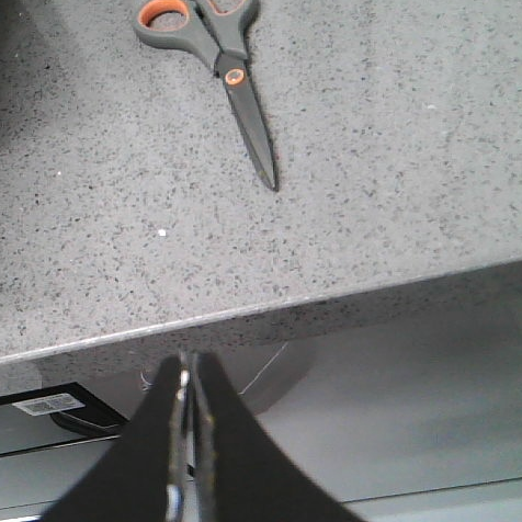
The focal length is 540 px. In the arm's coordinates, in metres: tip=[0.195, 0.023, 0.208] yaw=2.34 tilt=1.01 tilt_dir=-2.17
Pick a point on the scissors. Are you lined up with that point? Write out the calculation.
Scissors: at (210, 33)
Going straight down, the gripper lands at: (279, 484)
Gap right in the image ≈ -0.008 m
Gap up in the image ≈ 0.264 m
Image right, in the arm's axes = (cos(yaw), sin(yaw)) = (cos(2.34), sin(2.34)) = (-0.696, 0.718)
Image up, in the arm's axes = (-sin(yaw), cos(yaw)) = (-0.718, -0.696)
Move = gap right * image right + gap up * image up = -0.008 * (-0.696, 0.718) + 0.264 * (-0.718, -0.696) = (-0.184, -0.189) m
New position = tip + move = (0.195, 0.023) + (-0.184, -0.189) = (0.011, -0.166) m
Distance to move = sqrt((-0.184)^2 + (-0.189)^2) = 0.264 m
Lined up (within 0.02 m)? 0.264 >= 0.02, so no
